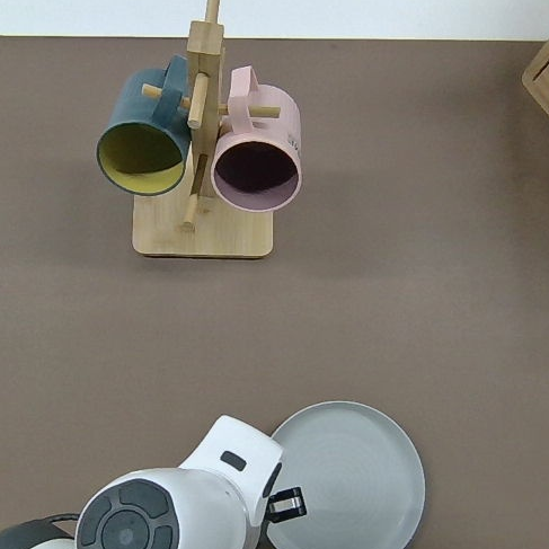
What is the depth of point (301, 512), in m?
0.729
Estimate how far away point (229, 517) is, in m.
0.582
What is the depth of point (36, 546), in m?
0.567
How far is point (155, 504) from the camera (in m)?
0.498
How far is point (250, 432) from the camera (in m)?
0.642
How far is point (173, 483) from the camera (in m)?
0.519
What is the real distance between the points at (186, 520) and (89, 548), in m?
0.063
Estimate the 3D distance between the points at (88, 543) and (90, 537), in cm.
0.4
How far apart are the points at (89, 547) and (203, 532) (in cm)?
7.4
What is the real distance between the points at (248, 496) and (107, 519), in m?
0.152
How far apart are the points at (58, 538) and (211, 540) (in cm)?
12.9
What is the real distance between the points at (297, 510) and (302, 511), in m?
0.005
